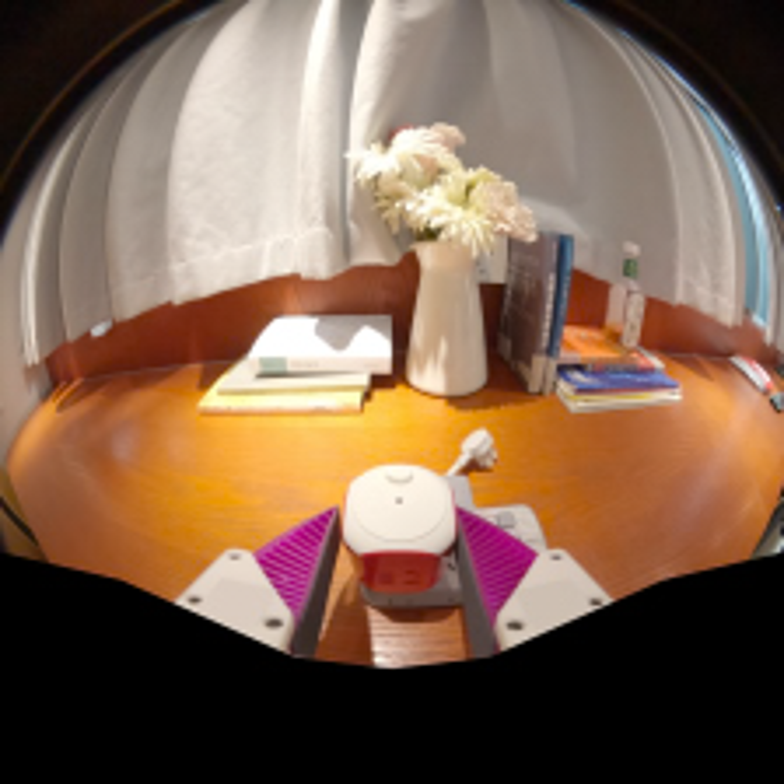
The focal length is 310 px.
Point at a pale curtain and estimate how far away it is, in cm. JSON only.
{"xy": [211, 176], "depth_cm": 31.9}
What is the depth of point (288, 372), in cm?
44.9
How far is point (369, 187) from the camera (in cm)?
29.9
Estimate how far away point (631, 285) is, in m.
0.370
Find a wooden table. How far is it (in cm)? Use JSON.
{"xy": [176, 474], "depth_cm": 31.0}
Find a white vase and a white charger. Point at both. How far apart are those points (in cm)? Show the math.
White vase: pixel (446, 323), depth: about 39.8 cm
White charger: pixel (400, 502), depth: about 14.9 cm
Offset in the image plane: about 16.1 cm
Depth offset = 39.8 - 14.9 = 24.9 cm
Total distance = sqrt(offset in the image plane^2 + depth offset^2) = sqrt(16.1^2 + 24.9^2) = 29.7 cm
